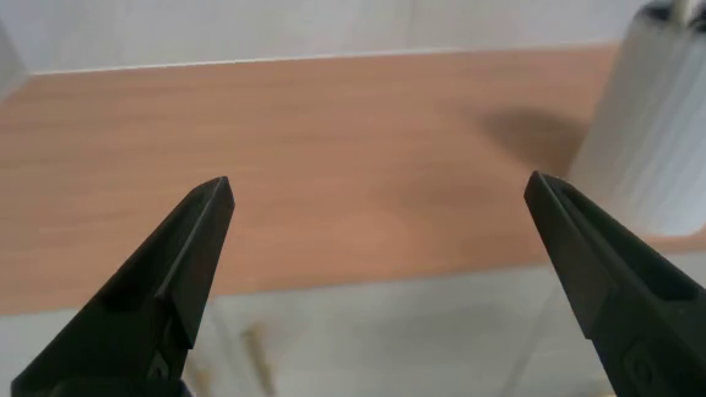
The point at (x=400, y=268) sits 0.401 metres from the camera.
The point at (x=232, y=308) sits 0.394 metres from the camera.
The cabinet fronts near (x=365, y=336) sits 0.471 metres from the camera.
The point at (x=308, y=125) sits 0.634 metres from the camera.
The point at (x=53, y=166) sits 0.553 metres from the camera.
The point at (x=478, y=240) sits 0.430 metres from the camera.
